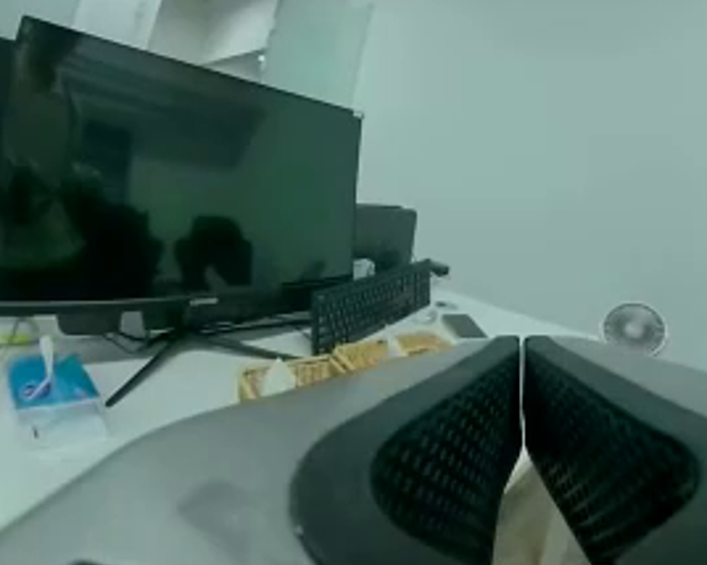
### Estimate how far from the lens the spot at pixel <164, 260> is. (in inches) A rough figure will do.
25

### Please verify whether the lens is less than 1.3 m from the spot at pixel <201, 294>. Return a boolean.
True

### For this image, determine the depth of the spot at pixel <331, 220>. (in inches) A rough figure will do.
32

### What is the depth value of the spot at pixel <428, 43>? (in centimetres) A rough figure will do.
208

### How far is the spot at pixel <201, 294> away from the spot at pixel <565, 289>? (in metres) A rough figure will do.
1.43

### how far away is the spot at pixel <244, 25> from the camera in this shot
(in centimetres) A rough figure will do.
303

